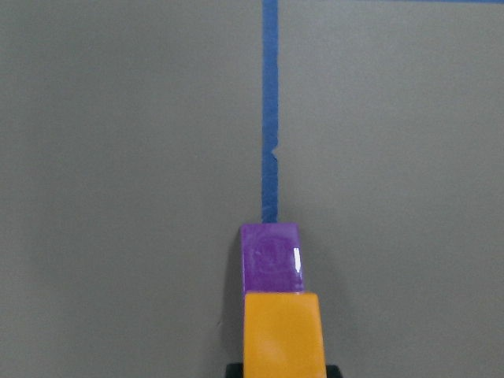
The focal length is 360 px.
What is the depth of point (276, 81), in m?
0.225
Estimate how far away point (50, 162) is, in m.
0.217
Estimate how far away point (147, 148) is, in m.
0.219
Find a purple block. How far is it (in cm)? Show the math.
Location: (272, 268)
Endpoints: (241, 259), (300, 256)
Size in pixels = sqrt((300 - 241)^2 + (259 - 256)^2) = 59 px
Real size ≈ 3.0 cm
Depth = focal length * real size / size in pixels = 360 * 3.0 / 59 = 18.3 cm
